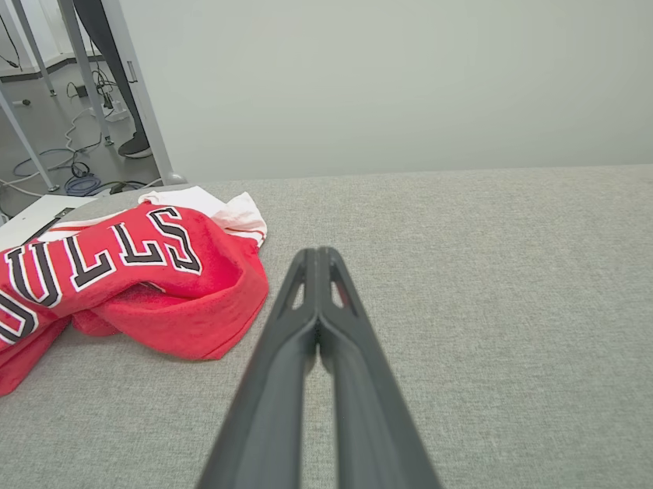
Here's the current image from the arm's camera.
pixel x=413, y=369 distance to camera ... 24.5 centimeters.
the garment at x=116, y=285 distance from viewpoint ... 24.0 centimeters.
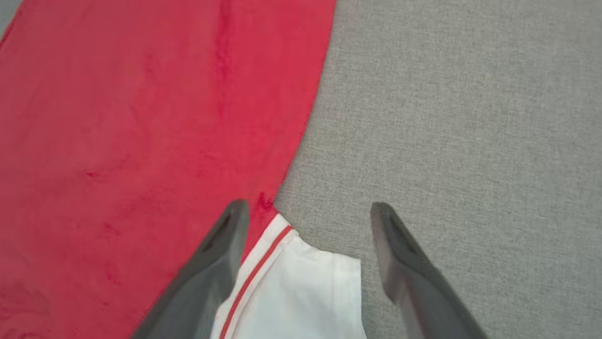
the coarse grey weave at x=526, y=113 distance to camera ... 21.7 centimeters.
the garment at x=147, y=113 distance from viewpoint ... 24.2 centimeters.
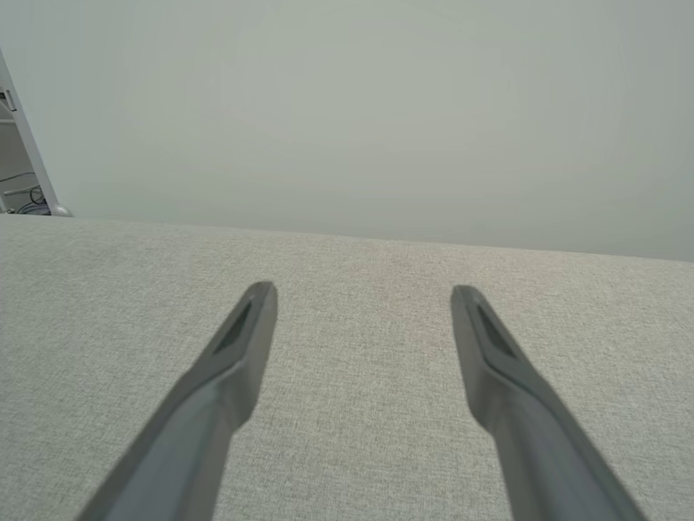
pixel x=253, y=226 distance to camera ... 75.8 centimeters.
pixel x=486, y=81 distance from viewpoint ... 56.2 centimeters.
